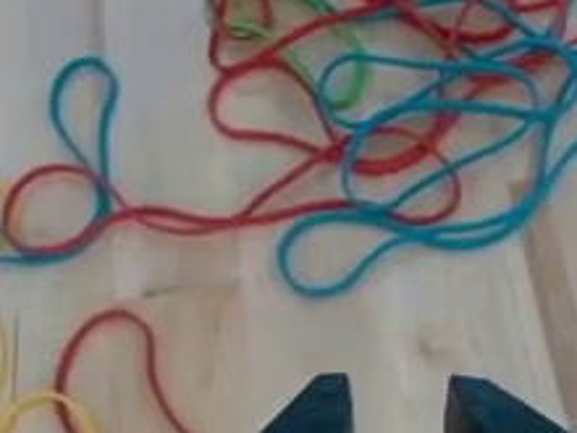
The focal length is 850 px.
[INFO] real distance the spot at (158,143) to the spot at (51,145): 4.1 cm
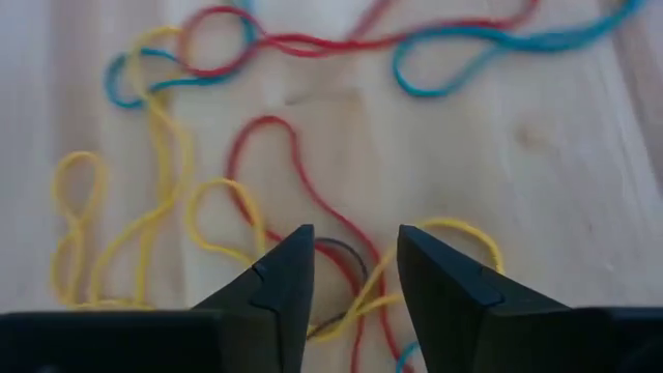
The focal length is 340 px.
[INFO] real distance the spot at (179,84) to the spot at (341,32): 8.0 cm
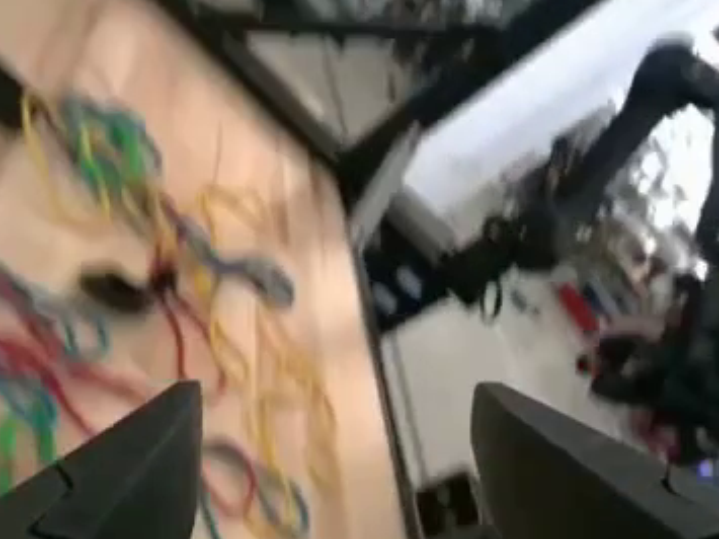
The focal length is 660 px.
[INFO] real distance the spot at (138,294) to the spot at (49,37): 20.0 cm
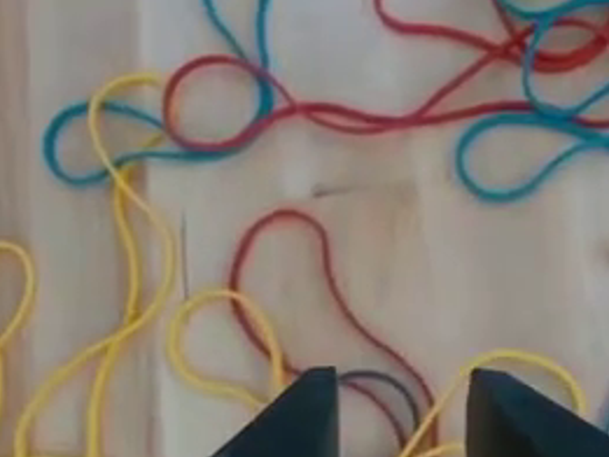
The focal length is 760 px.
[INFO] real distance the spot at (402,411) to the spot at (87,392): 10.1 cm
